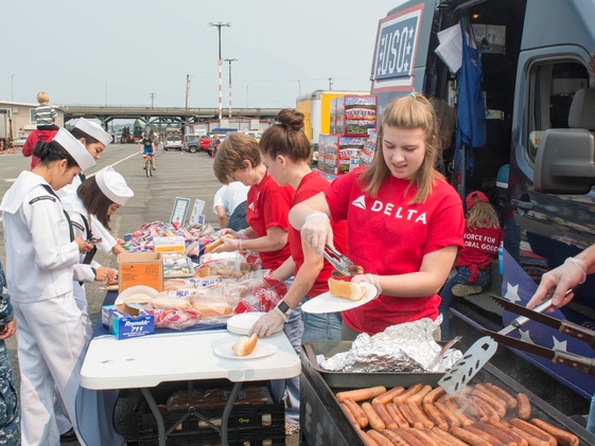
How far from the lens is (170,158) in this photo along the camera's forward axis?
46407 mm

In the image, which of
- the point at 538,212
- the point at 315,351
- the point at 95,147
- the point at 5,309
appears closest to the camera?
the point at 315,351

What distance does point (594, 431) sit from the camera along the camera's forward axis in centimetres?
229

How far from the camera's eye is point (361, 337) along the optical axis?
8.81 feet

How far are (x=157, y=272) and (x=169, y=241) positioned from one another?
1.78 m

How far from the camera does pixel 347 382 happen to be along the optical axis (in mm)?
2411

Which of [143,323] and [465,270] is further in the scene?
[465,270]

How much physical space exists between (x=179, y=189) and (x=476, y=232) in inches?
684

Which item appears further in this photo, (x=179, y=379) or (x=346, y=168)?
(x=346, y=168)

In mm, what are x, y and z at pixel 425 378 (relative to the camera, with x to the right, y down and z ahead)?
(470, 570, 2449)

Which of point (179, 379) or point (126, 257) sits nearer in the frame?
point (179, 379)

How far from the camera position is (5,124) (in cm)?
5571

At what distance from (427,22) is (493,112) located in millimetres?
963

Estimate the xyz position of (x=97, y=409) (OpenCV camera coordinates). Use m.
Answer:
(-1.16, 1.08, 3.97)

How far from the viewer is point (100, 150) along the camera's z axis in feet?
15.8

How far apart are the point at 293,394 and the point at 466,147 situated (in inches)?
101

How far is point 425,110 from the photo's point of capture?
2862 mm

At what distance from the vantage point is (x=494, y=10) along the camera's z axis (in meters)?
5.83

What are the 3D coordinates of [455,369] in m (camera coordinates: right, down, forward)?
(0.53, 0.49, 2.22)

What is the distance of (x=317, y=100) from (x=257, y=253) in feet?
73.9

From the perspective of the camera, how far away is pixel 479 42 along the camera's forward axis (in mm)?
5765

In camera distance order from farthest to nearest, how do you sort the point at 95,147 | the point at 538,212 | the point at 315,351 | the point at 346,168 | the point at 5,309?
the point at 346,168
the point at 95,147
the point at 538,212
the point at 5,309
the point at 315,351

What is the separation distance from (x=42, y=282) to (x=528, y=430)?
9.37ft
